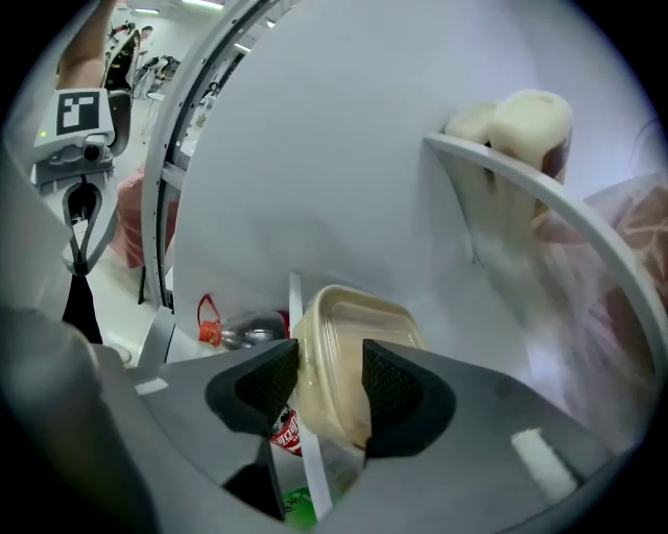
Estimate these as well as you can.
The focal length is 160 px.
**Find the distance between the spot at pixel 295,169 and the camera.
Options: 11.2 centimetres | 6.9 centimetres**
11.2 centimetres

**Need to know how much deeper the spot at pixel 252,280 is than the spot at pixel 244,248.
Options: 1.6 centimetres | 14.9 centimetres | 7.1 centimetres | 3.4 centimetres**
3.4 centimetres

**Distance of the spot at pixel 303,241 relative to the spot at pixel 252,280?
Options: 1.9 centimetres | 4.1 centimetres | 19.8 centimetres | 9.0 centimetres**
9.0 centimetres

